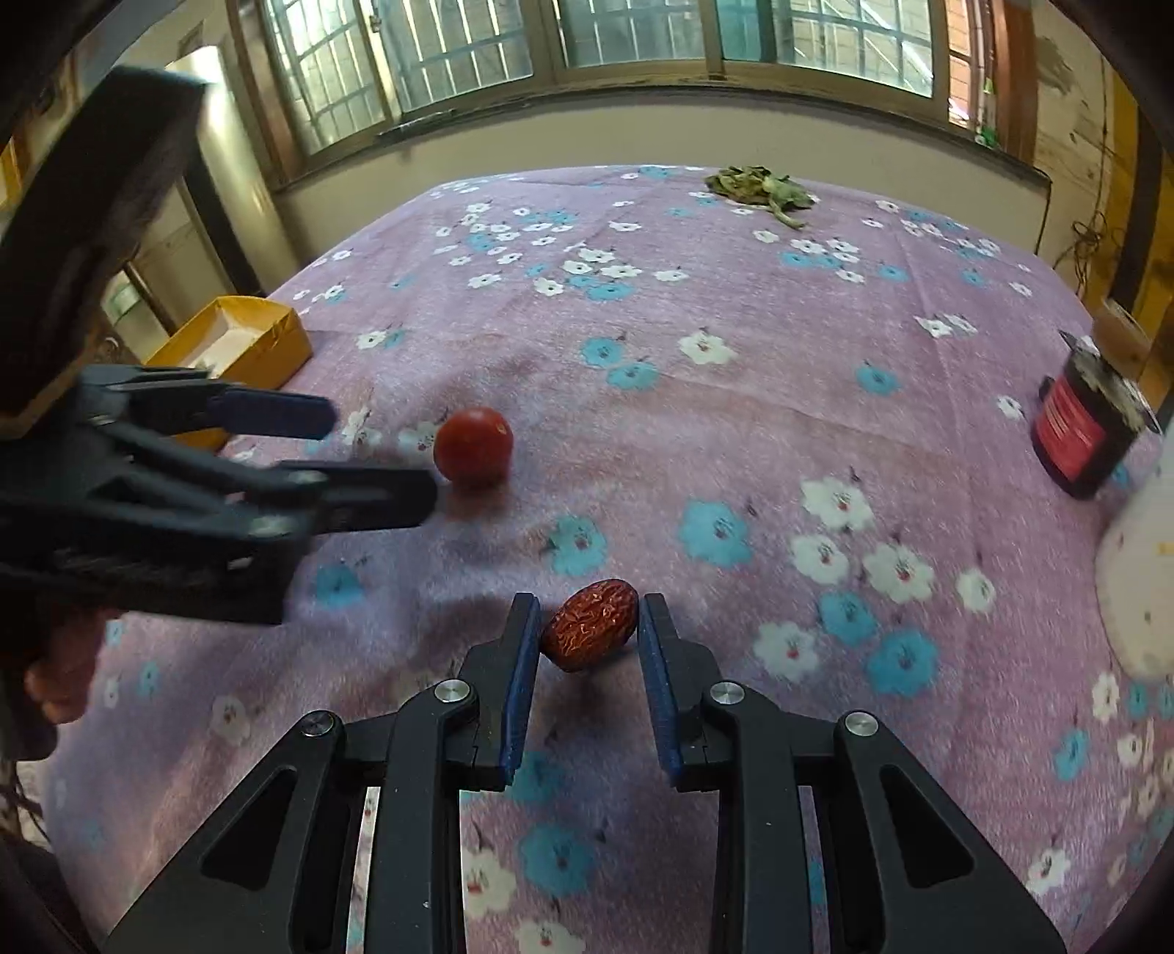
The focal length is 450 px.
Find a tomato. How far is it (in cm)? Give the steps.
Location: (475, 442)
Endpoints: (473, 407), (473, 489)
Apparent size = 489 - 407 = 82 px
Actual size ≈ 3.0 cm
Distance = focal length * actual size / apparent size = 450 * 3.0 / 82 = 16.5 cm
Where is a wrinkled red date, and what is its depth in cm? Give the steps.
Location: (593, 624)
Endpoints: (572, 596), (610, 652)
Apparent size = sqrt((610 - 572)^2 + (652 - 596)^2) = 68 px
Actual size ≈ 1.8 cm
Distance = focal length * actual size / apparent size = 450 * 1.8 / 68 = 11.9 cm
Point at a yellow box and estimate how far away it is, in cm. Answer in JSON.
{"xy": [254, 343], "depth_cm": 23.5}
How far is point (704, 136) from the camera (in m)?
0.829
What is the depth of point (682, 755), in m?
0.067
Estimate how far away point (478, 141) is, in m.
1.033
